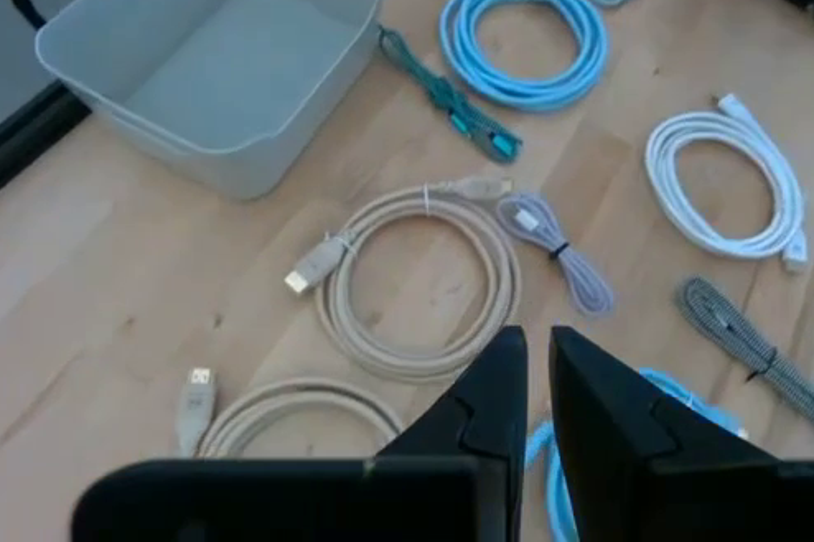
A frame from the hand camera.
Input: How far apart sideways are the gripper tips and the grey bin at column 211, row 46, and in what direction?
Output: 225 mm left or so.
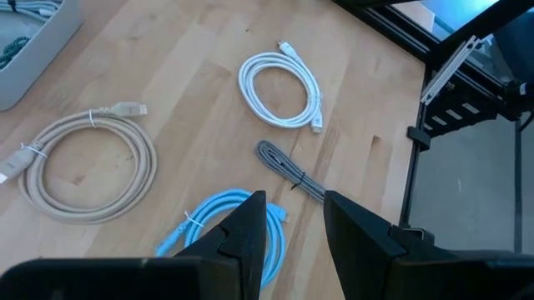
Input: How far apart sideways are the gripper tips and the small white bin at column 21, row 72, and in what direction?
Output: 295 mm left or so.
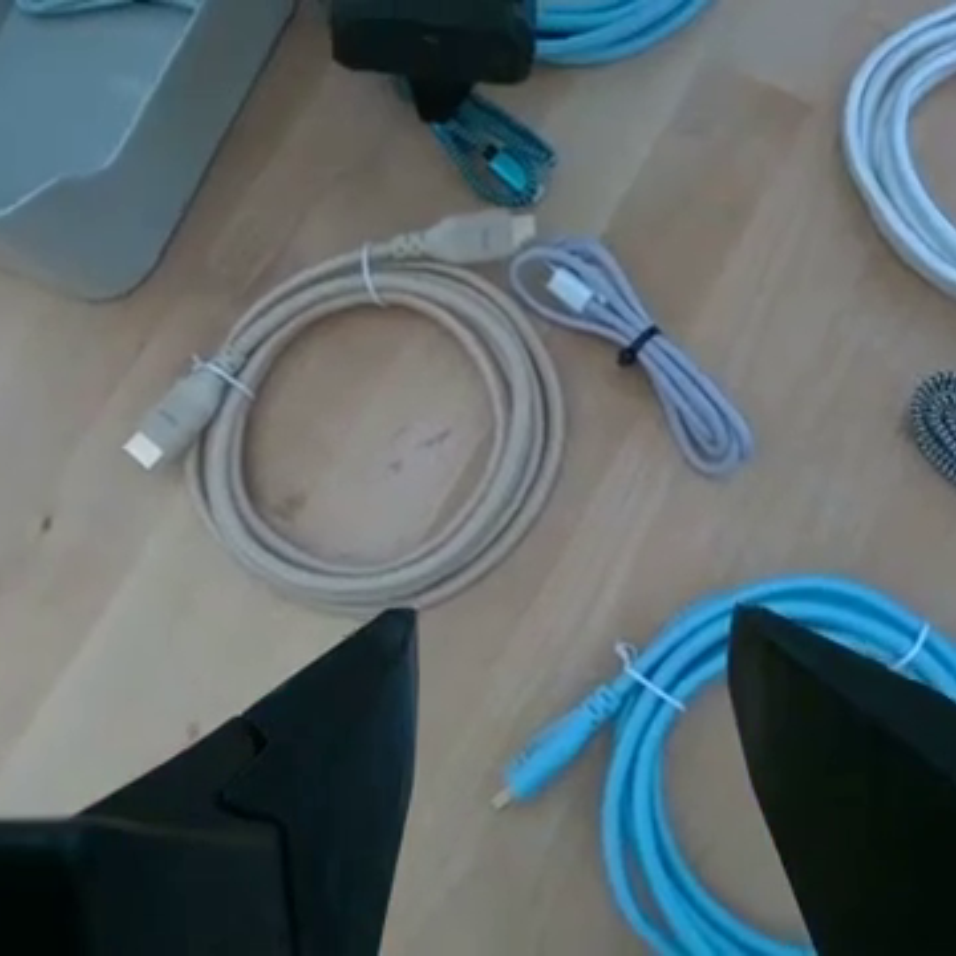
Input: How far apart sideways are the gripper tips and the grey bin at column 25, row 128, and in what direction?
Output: 216 mm left or so.
